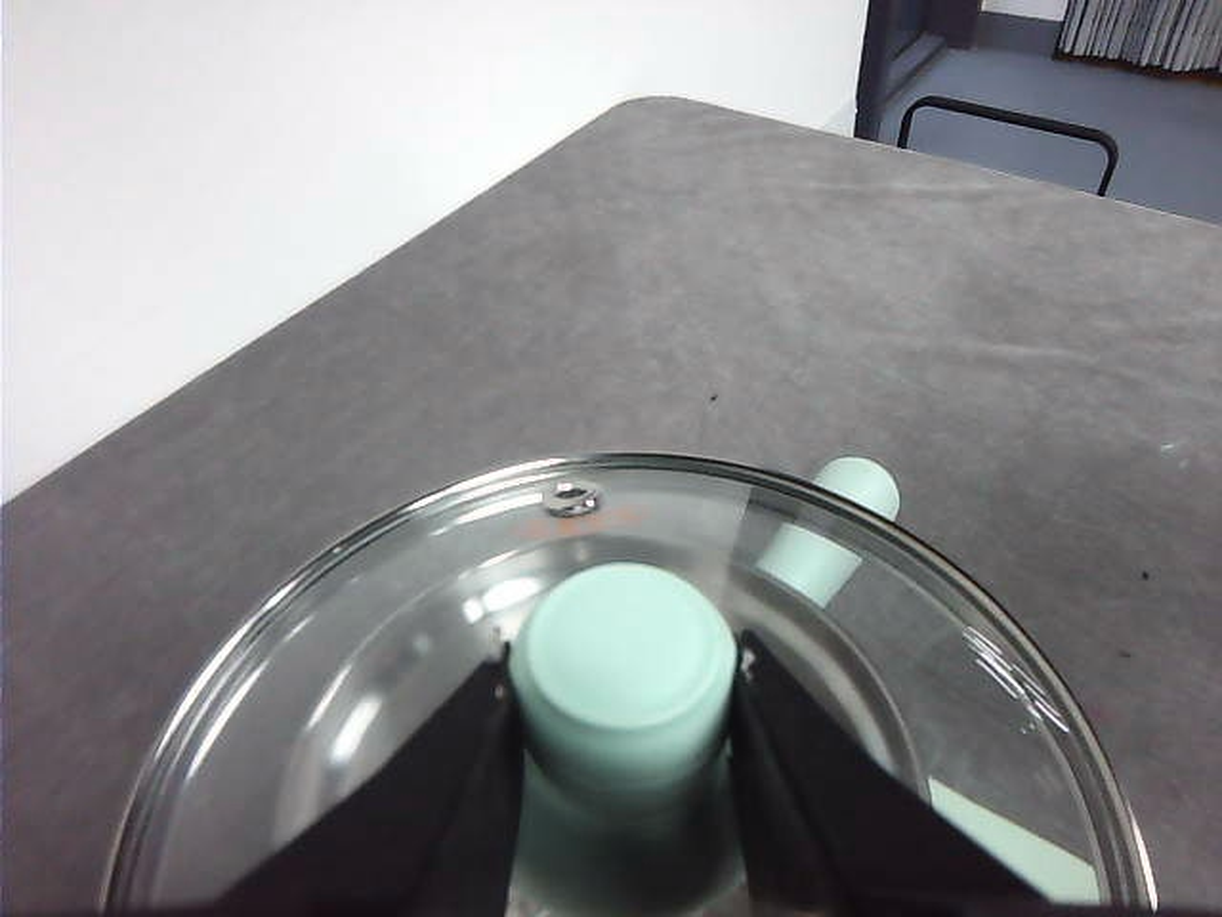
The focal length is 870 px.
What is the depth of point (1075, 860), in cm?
14.0
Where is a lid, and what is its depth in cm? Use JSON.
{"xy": [363, 644], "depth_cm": 18.0}
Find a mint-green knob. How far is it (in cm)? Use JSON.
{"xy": [621, 660], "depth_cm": 11.0}
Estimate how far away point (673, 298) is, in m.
0.598
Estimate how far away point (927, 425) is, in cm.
50.5
